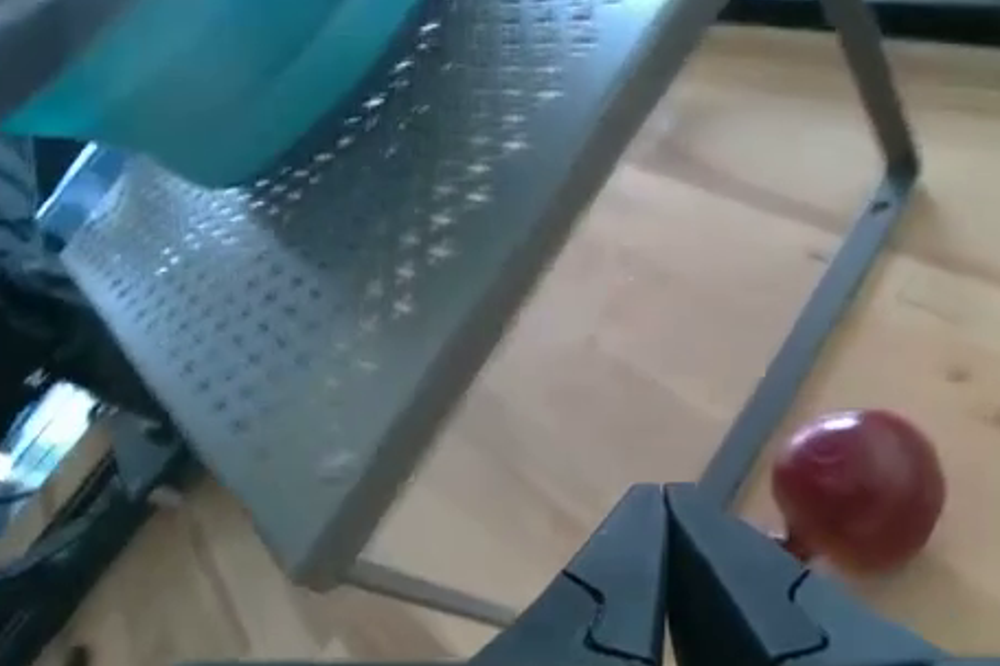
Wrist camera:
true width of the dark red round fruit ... 5 centimeters
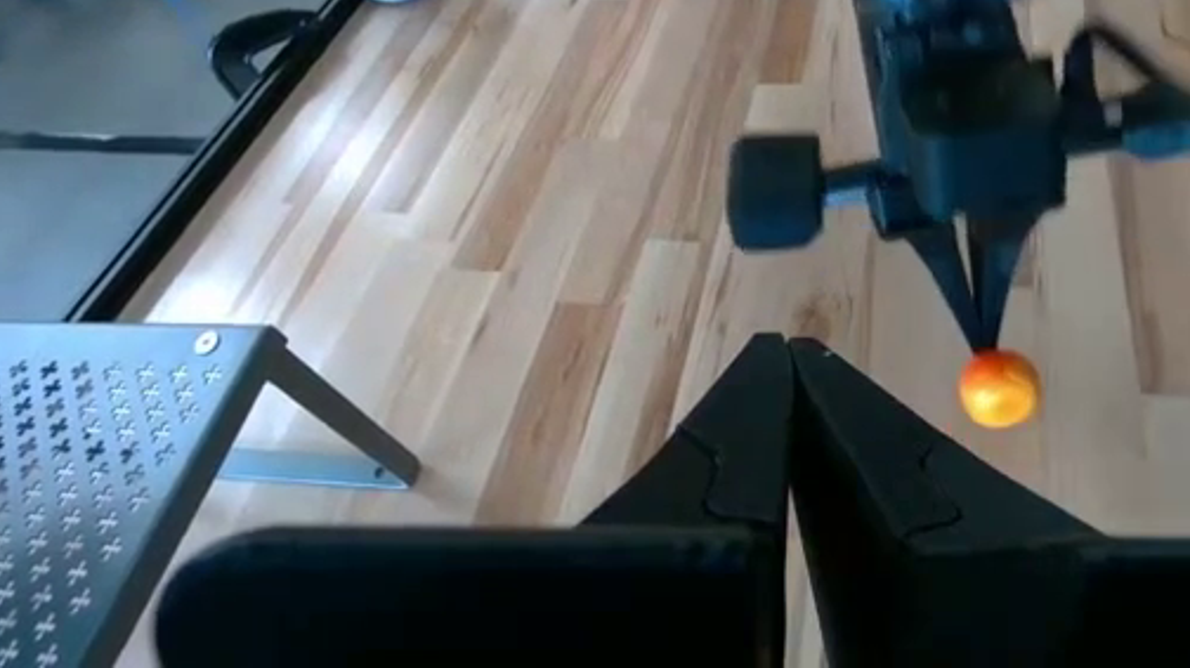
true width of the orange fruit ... 3 centimeters
